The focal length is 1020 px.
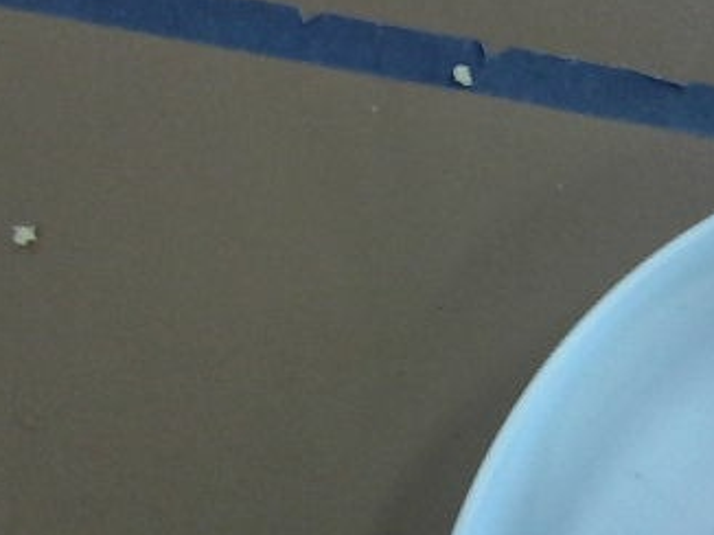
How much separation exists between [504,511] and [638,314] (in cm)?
3.6

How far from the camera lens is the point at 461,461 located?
6.49 inches

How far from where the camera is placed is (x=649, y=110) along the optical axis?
175 mm

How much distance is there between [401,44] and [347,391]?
60mm

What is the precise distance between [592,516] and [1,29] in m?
0.12

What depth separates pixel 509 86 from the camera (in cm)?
17.5

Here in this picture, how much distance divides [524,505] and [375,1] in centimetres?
8.8

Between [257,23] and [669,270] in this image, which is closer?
[669,270]

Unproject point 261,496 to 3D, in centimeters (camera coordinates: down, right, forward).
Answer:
(3.6, -1.5, 16.2)

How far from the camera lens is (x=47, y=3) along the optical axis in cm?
17.2

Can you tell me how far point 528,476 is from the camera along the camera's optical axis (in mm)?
151

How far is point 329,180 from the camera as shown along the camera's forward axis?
17.0 cm

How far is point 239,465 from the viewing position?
0.16 meters

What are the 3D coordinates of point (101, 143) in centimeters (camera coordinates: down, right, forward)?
(-2.0, -4.2, 16.9)

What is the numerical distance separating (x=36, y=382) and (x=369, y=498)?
55 millimetres

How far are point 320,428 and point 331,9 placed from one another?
0.232ft

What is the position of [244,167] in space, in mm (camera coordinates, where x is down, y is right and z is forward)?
(-17, -19, 170)

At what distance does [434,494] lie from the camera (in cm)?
16.4

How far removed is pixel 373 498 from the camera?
163mm
